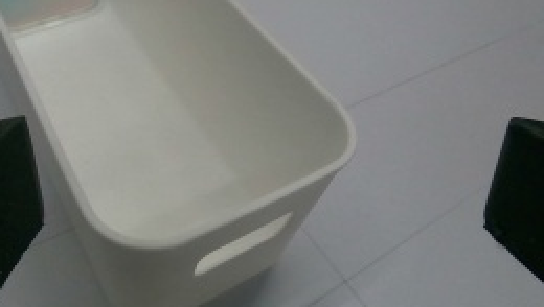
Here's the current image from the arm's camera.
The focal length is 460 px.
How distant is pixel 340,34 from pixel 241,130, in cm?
About 17.2 cm, straight-line.
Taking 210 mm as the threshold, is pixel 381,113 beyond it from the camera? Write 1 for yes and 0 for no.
1
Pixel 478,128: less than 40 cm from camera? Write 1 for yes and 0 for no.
1
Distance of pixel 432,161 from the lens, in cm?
Around 29.8 cm.
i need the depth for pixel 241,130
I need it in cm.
The camera is 22.9 cm from pixel 241,130.
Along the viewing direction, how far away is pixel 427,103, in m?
About 0.333 m.
